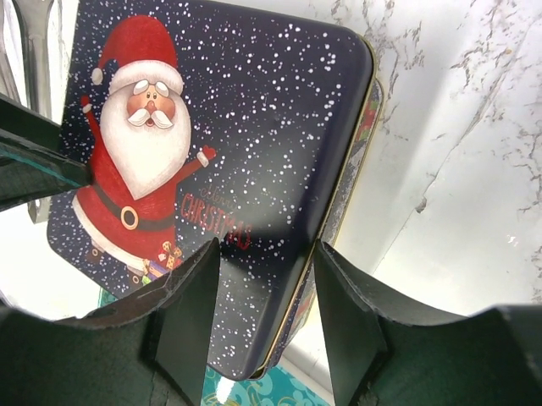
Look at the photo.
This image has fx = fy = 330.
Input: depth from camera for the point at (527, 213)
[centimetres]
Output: about 14.7 cm
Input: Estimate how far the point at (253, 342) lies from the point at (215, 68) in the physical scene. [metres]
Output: about 0.127 m
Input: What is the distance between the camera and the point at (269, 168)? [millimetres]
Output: about 139 mm
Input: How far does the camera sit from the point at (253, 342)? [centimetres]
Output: about 15.7 cm
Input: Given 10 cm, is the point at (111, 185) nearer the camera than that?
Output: no
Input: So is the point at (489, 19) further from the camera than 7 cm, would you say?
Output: yes
